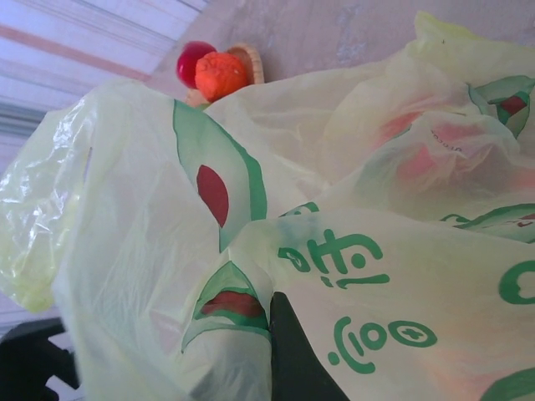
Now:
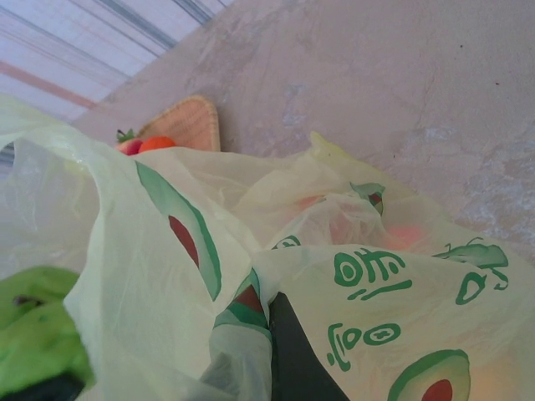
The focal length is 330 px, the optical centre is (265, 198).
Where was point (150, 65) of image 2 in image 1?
[193, 23]
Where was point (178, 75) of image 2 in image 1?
[220, 27]
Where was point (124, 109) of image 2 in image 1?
[174, 76]
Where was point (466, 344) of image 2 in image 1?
out of view
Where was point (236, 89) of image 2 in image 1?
[282, 29]
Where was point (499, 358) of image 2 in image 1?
out of view
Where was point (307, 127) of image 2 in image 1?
[367, 57]
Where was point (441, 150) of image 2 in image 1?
out of view
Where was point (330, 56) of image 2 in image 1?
out of view
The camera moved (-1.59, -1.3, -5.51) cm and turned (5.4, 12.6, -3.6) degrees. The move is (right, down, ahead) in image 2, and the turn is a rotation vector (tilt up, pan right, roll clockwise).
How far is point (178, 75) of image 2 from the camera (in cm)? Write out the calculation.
Match in image 1: (220, 27)
Lens distortion: small
Corrected for the turn = (220, 27) rotated by (-5.4, -12.6, 3.6) degrees = (157, 52)
Parallax in y = 52 − 75 = -23 px
Pixels from centre = 52 − 198 = -146 px
Depth = (focal length × move down − pixels from centre × move ahead) ÷ parallax = (330 × (-1.3) − (-146) × (-5.51)) ÷ (-23) = (-429 − 804.46) ÷ (-23) = -1233.46 ÷ (-23) = 53.6 cm
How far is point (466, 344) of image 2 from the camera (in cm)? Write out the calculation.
Match in image 1: out of view, so can't triangulate
Depth ≈ 21.8 cm
